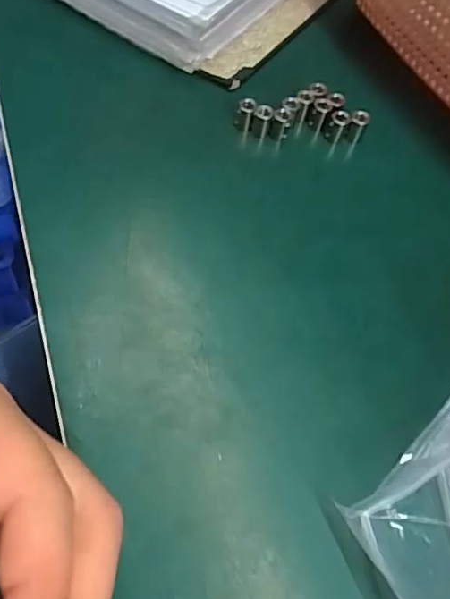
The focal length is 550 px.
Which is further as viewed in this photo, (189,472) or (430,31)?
(430,31)

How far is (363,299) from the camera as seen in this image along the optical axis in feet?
0.831

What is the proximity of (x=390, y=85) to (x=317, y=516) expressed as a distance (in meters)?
0.270

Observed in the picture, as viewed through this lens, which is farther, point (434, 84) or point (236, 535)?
point (434, 84)

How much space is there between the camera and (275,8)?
33.7 cm

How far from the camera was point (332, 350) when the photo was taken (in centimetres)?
23.8

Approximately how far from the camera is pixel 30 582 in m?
0.119

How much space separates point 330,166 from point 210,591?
0.682 feet

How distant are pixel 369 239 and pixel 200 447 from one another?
0.132 m

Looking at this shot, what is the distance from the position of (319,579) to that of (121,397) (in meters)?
0.092

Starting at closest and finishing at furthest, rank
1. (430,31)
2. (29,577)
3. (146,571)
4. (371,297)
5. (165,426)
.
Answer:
1. (29,577)
2. (146,571)
3. (165,426)
4. (371,297)
5. (430,31)

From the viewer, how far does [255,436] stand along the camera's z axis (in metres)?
0.216

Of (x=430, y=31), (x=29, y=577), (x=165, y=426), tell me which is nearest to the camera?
(x=29, y=577)

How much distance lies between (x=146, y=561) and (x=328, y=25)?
325 millimetres

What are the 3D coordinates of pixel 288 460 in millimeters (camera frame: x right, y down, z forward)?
(23, 59, 213)

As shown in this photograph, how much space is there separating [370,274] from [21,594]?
19.7 cm

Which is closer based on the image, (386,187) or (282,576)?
(282,576)

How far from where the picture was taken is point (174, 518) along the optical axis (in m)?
0.201

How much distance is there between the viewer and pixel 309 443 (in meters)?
0.217

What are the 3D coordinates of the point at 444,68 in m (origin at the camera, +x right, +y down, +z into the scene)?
(0.117, -0.125, 0.293)

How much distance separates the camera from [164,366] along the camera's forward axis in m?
0.224

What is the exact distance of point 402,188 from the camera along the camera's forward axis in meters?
0.302

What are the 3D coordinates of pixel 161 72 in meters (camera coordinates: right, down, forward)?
(-0.038, -0.136, 0.312)
